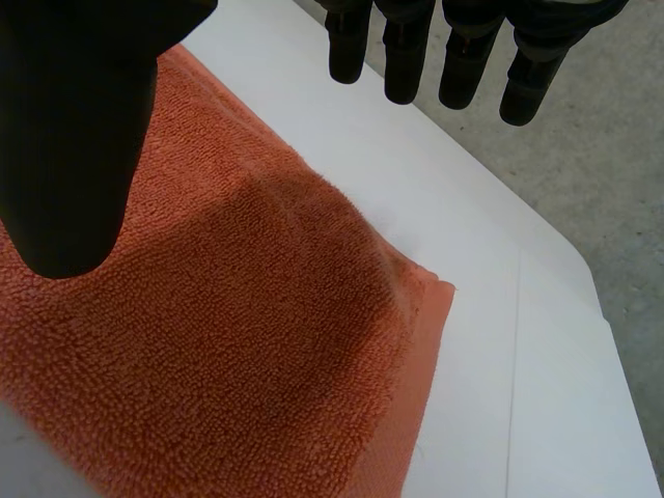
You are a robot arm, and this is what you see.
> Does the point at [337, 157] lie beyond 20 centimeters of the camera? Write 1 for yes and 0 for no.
1
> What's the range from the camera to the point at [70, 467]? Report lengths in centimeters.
Approximately 10.1 centimeters
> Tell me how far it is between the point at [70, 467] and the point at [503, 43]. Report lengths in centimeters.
Approximately 59.9 centimeters
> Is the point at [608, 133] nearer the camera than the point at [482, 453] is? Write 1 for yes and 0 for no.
0
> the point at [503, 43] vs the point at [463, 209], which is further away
The point at [503, 43]
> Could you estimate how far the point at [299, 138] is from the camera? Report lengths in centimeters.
Approximately 30.3 centimeters
